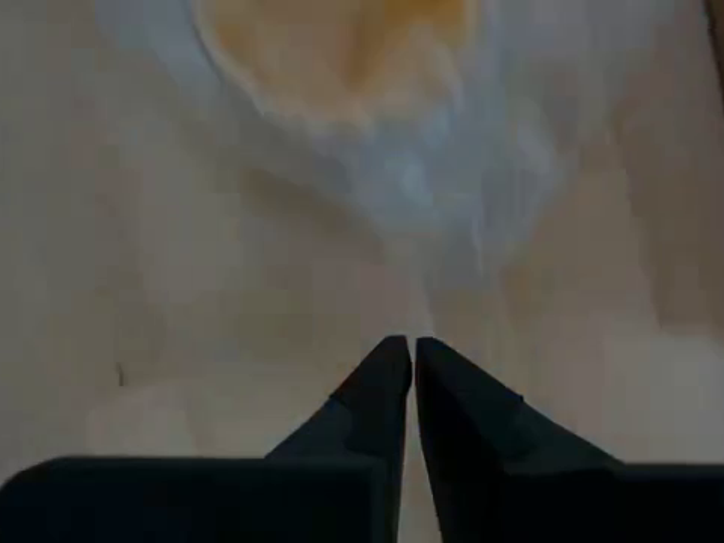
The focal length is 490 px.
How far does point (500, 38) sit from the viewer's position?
0.27 meters

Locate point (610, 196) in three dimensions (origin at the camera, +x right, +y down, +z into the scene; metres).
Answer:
(0.140, -0.042, 0.275)

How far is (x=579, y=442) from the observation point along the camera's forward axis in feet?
0.20

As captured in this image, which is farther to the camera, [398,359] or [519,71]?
[519,71]

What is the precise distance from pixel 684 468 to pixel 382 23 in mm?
266

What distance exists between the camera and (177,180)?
0.23 meters

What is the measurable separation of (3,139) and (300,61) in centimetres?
14.2

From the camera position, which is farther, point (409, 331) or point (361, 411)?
point (409, 331)

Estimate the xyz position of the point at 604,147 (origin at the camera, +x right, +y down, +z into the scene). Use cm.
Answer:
(13.8, -7.1, 27.7)

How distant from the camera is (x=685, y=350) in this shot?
0.909 feet

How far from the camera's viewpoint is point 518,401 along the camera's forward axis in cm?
7.3

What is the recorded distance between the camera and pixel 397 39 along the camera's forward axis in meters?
0.26

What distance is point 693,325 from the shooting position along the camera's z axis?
27.9 cm

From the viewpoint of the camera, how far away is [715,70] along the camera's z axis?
28.9 centimetres

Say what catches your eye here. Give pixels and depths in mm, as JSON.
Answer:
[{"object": "mug", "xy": [331, 46], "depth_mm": 251}]

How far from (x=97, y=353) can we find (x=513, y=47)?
0.870 ft

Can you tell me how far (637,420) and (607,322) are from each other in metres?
0.06
